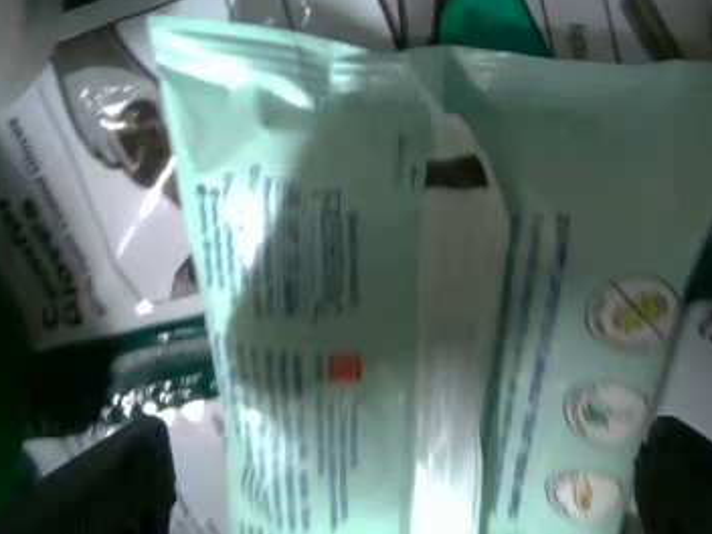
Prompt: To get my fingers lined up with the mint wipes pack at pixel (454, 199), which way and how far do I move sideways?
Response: right 0.8 centimeters

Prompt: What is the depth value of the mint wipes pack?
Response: 9.0 centimeters

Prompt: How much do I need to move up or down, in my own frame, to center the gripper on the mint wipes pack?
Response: up 3.5 centimeters

